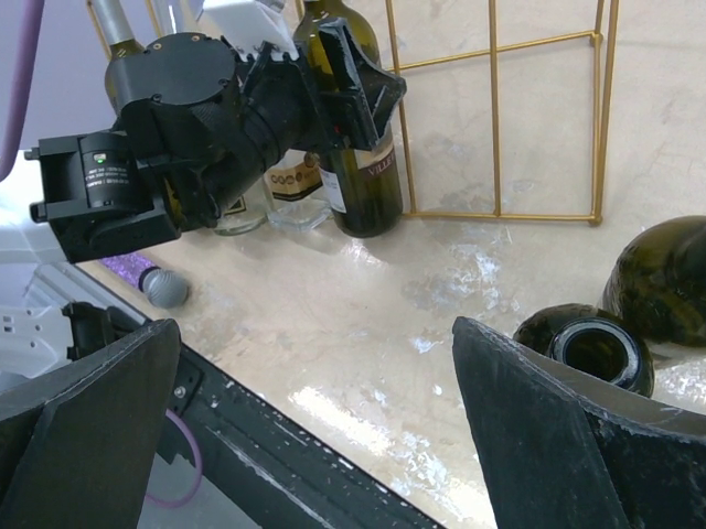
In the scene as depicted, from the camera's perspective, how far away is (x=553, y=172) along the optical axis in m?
0.490

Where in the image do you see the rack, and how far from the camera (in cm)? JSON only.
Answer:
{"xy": [493, 110], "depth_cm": 52.5}

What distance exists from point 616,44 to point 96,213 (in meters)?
0.509

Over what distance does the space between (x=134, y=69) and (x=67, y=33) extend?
1.749 feet

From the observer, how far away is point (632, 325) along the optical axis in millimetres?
278

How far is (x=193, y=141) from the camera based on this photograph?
0.277 meters

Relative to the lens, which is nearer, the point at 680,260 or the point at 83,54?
the point at 680,260

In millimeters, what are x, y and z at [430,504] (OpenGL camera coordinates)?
(72, -226, -453)

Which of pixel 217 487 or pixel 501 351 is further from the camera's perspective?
pixel 217 487

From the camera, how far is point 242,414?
0.545 metres

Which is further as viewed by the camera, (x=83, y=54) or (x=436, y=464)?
(x=83, y=54)

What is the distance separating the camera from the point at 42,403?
7.7 cm

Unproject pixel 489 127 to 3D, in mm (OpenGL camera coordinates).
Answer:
(145, 147, -527)

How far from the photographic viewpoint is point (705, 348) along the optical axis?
25.5cm

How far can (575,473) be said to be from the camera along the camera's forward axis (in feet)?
0.269

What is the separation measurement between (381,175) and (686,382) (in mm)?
308

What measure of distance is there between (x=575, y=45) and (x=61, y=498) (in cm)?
58.3

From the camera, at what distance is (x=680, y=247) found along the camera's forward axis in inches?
9.56
